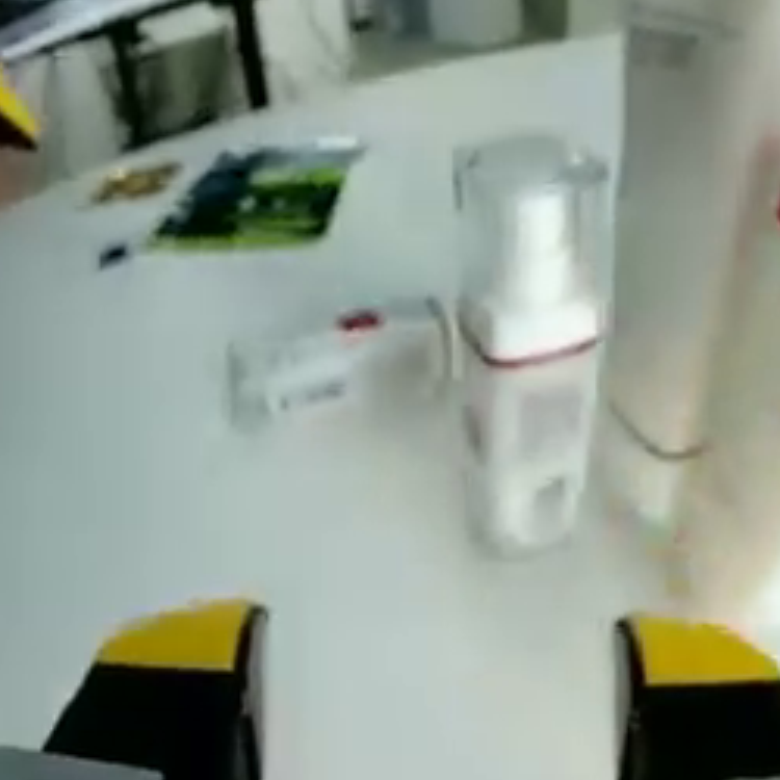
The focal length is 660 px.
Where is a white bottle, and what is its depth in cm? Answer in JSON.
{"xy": [531, 195], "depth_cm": 12.9}
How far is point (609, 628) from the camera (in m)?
0.168
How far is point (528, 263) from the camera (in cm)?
13.3
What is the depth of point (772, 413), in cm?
12.2
